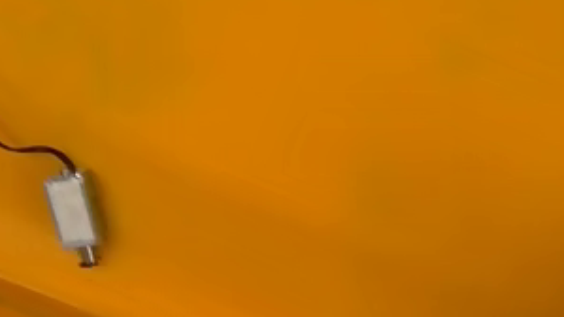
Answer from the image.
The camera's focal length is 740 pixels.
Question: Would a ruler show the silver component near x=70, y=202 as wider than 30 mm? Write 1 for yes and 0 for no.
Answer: 0

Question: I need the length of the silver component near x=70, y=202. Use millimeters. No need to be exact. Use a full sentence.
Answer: End to end, the silver component near x=70, y=202 spans about 28 mm.

